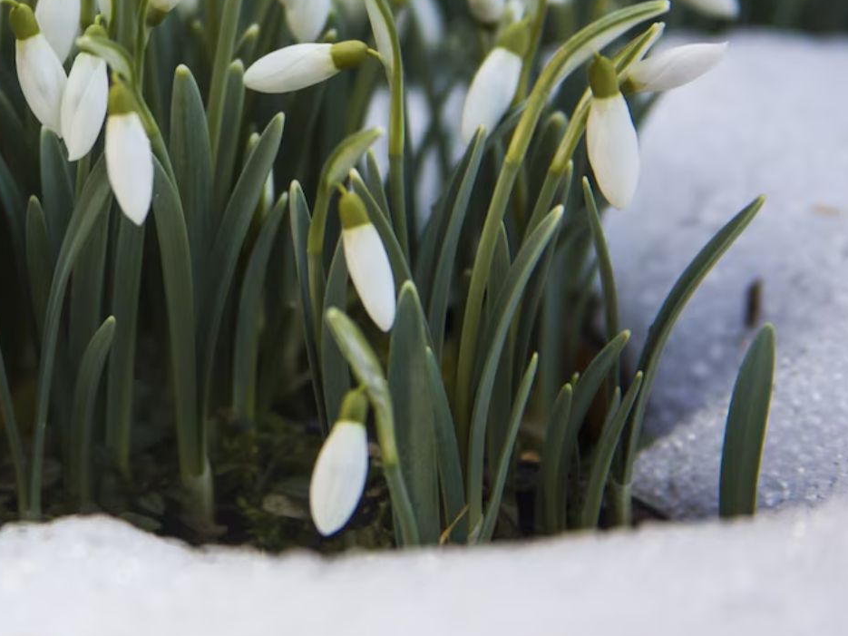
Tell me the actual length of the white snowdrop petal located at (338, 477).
1.8 cm
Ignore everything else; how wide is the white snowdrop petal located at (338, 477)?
0.9 cm
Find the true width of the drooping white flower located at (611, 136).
0.7 cm
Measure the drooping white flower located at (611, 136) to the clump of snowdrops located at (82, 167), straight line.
8.6 cm
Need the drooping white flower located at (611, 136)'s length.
2.4 cm
